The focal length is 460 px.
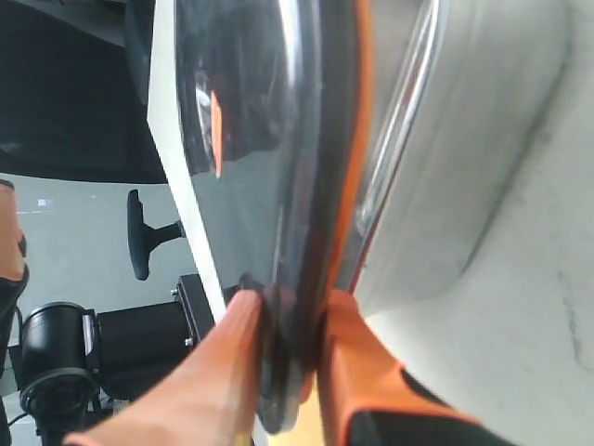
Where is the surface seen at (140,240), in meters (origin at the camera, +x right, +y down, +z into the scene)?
(-0.451, 0.107, 1.335)

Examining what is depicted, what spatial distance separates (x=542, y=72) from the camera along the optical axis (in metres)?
0.132

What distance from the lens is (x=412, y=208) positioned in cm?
13.1

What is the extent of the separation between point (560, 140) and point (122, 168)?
108.3cm

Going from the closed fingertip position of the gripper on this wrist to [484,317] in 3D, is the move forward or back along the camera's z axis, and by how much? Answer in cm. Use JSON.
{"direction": "forward", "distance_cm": 4.5}

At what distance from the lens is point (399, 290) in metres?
0.161

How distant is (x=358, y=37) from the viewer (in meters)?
0.074

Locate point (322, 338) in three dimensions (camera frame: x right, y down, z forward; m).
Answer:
(0.006, 0.030, 0.100)

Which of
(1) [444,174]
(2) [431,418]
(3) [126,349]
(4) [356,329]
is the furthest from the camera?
(3) [126,349]

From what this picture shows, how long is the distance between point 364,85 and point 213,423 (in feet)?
0.183

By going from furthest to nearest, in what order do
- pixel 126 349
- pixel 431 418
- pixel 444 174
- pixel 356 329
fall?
1. pixel 126 349
2. pixel 444 174
3. pixel 356 329
4. pixel 431 418

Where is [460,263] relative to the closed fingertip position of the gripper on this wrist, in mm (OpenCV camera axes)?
(62, -9, 51)

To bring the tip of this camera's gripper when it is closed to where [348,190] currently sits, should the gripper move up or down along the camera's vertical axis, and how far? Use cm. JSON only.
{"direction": "up", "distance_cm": 3.4}

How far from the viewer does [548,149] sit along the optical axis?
140mm

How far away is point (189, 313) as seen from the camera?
1.610 feet

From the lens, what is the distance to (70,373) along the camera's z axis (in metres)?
0.458

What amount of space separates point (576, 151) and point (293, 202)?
0.311 ft

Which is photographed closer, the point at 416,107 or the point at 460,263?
the point at 416,107

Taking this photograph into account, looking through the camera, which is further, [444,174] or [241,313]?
[444,174]

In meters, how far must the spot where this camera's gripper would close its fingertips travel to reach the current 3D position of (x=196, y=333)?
0.377

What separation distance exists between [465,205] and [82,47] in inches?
40.57

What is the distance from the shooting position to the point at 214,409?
2.63 inches

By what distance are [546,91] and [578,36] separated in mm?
16

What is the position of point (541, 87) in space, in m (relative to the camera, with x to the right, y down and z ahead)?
(0.072, -0.034, 0.135)

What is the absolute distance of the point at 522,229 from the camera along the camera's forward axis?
149mm

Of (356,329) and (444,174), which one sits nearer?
(356,329)

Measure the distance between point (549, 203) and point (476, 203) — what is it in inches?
0.82
